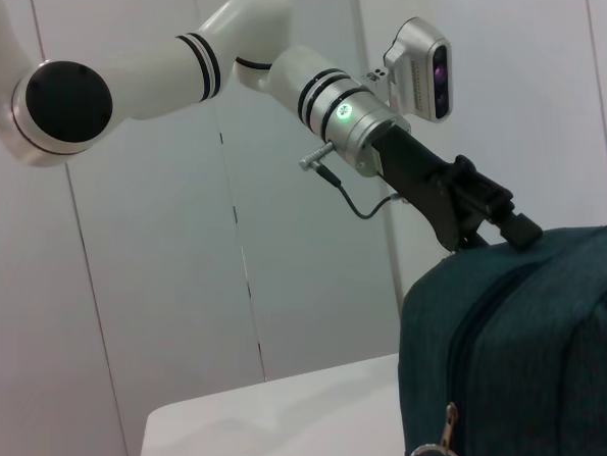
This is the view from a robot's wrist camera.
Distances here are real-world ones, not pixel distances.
The direct distance between pixel (168, 291) and pixel (169, 317) works out to six centimetres.
In camera coordinates, pixel (265, 210) has a depth of one hundred forty-seven centimetres.
The camera sees pixel (138, 225) at a depth of one hundred forty-six centimetres.
Pixel (128, 248) sits one hundred forty-six centimetres from the camera.
Pixel (529, 33) is at a depth of seventy-nine centimetres.
As the crow flies, pixel (265, 210) to pixel (138, 225) is thirty centimetres.
